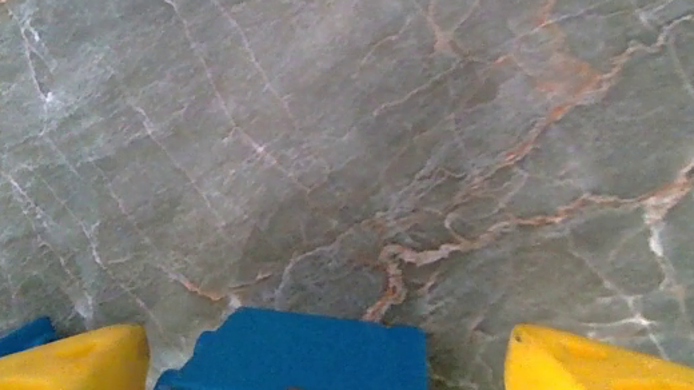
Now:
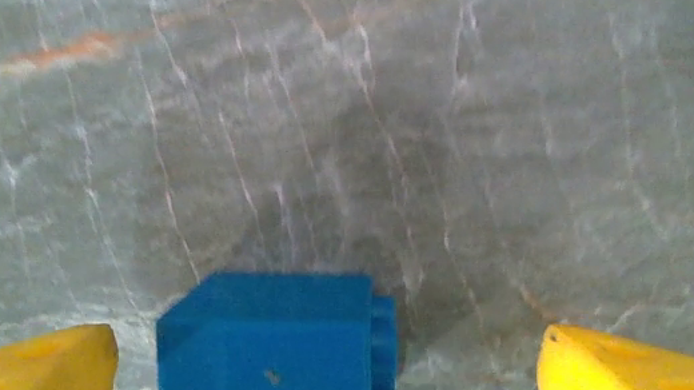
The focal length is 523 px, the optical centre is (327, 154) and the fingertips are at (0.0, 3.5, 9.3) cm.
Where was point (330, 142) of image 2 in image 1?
out of view
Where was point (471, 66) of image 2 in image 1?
[52, 80]
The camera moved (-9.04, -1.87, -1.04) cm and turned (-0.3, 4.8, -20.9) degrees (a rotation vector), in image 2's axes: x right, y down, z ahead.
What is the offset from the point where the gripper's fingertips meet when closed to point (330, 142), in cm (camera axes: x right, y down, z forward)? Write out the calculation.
Same point in image 1: out of view, so can't triangulate
Estimated depth ~ 12.0 cm
Right of the camera = (x - centre x) * depth / focal length = (330 - 327) * 12.0 / 523 = 0.1 cm
Down from the camera = (y - centre y) * depth / focal length = (142 - 154) * 12.0 / 523 = -0.3 cm
Offset = (right, down, depth) - fingertips = (0.1, -0.3, 12.0) - (0.0, 3.5, 9.3) = (0.1, -3.8, 2.7) cm
Would closing now pinch that exact spot? no
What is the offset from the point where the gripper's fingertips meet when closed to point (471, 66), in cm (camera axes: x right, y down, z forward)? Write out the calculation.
Same point in image 1: (52, 80)
Lens distortion: small
With the camera's turn undone = (52, 80) rotated by (0.3, -4.8, 20.9) degrees = (42, -32)
Parallax in x = 42 - 471 = -429 px
Pixels from centre = 42 - 327 = -285 px
Depth = (focal length * move right - pixels from centre * move ahead) / parallax = (523 * (-9.04) - (-285) * (-1.04)) / (-429) = (-4727.92 - 296.4) / (-429) = -5024.32 / (-429) = 11.7 cm
Right of the camera = (x - centre x) * depth / focal length = (471 - 327) * 11.7 / 523 = 3.2 cm
Down from the camera = (y - centre y) * depth / focal length = (66 - 154) * 11.7 / 523 = -2.0 cm
Offset = (right, down, depth) - fingertips = (3.2, -2.0, 11.7) - (0.0, 3.5, 9.3) = (3.2, -5.5, 2.4) cm
Would closing now pinch that exact spot? no
